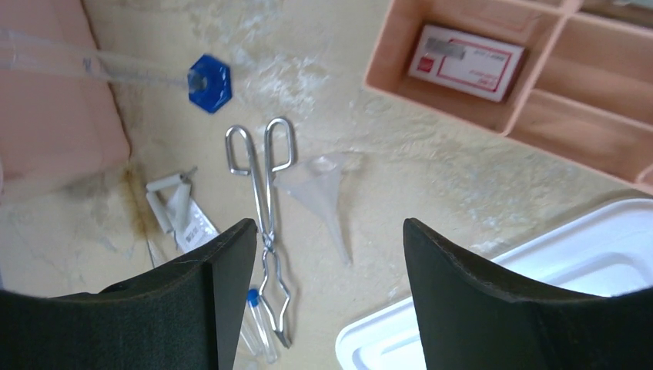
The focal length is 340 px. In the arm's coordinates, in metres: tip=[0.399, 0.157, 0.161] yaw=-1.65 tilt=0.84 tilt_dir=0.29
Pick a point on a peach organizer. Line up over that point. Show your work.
Peach organizer: at (599, 38)
Going straight down, the gripper lands at: (396, 187)
Gap right in the image ≈ 0.115 m
Gap up in the image ≈ 0.087 m
Image right, in the arm's axes = (cos(yaw), sin(yaw)) = (cos(-1.65), sin(-1.65)) = (-0.079, -0.997)
Image up, in the arm's axes = (-sin(yaw), cos(yaw)) = (0.997, -0.079)
Move = gap right × image right + gap up × image up = 0.115 × (-0.079, -0.997) + 0.087 × (0.997, -0.079) = (0.078, -0.122) m
Goal = tip + move = (0.399, 0.157) + (0.078, -0.122) = (0.477, 0.035) m
Length of the move = √(0.078² + (-0.122)²) = 0.145 m
Lined up already (within 0.02 m)? 0.145 ≥ 0.02, so no
